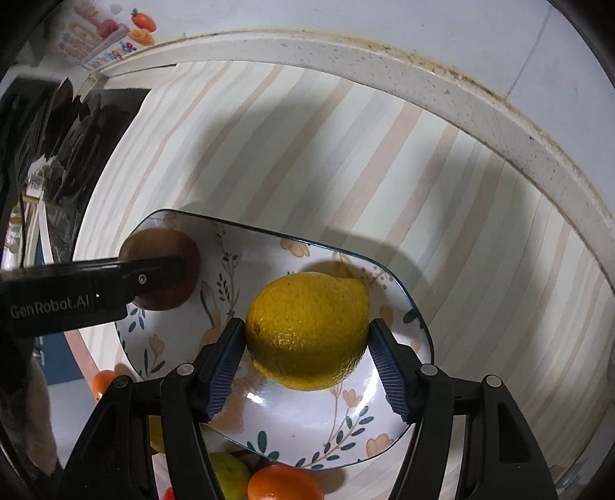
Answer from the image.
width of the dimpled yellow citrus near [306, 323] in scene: 5cm
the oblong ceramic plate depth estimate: 14cm
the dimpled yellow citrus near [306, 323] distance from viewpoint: 9cm
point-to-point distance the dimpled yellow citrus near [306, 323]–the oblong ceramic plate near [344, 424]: 10cm
